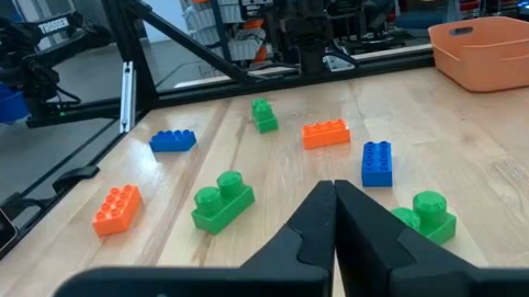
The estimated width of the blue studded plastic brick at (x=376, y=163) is 30 millimeters.
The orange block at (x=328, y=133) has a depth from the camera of 475 millimeters.
